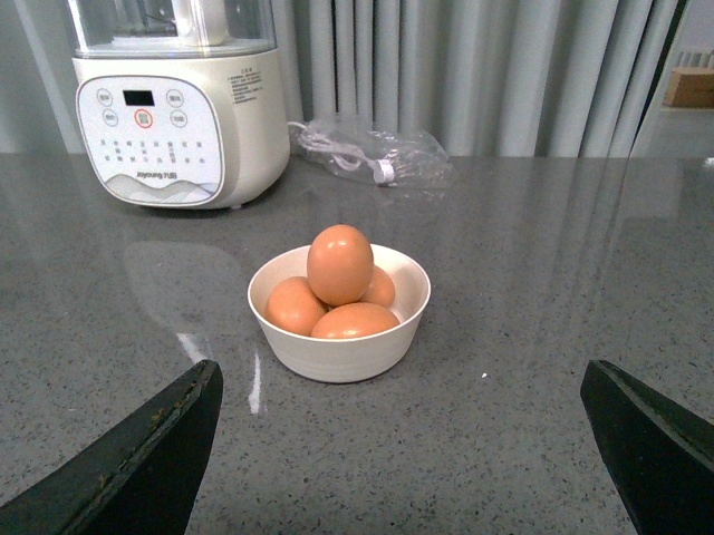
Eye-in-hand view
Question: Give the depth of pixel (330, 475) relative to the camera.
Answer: ~22.5 centimeters

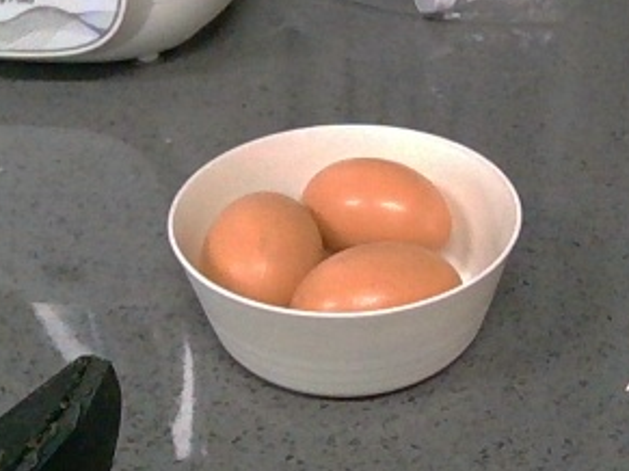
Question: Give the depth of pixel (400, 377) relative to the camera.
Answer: ~27.0 centimeters

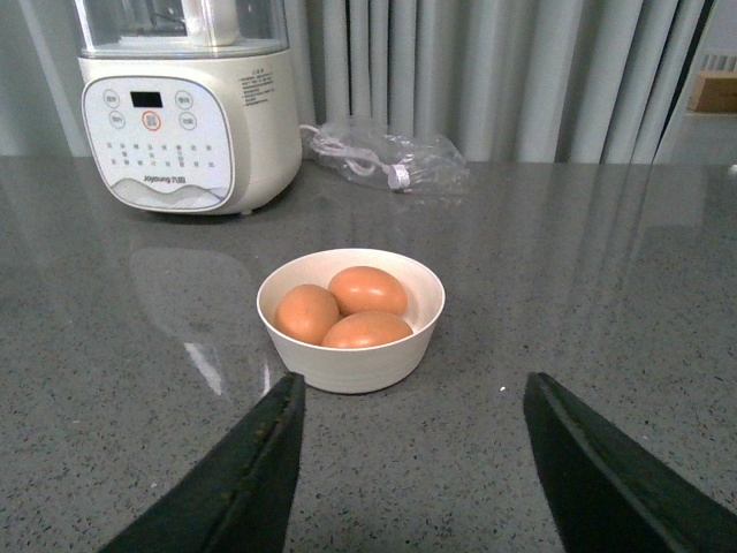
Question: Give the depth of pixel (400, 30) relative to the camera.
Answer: ~62.3 centimeters

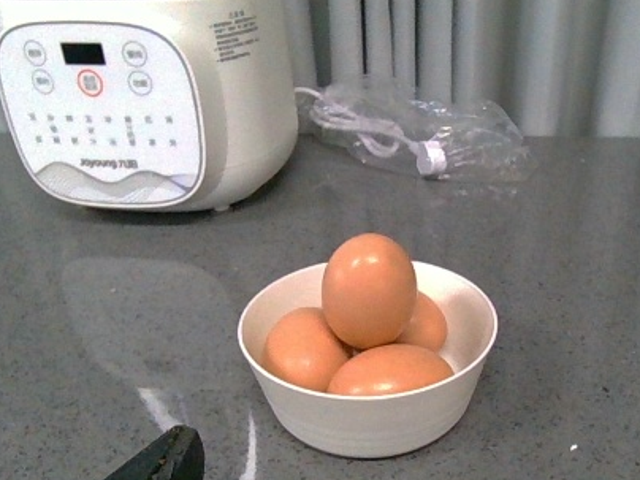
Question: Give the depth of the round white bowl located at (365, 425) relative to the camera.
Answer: ~24.9 centimeters

